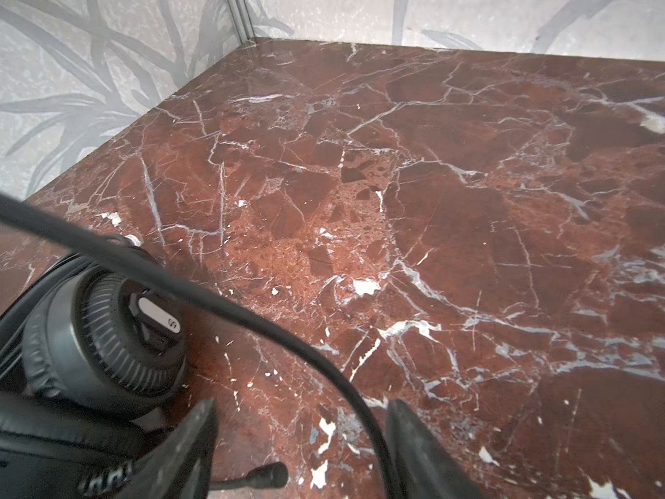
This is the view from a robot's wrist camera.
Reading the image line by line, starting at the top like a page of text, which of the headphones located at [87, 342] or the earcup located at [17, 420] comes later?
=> the earcup
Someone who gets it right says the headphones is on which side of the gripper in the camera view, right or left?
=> left
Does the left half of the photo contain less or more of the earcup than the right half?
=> more
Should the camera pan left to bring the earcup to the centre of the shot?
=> yes
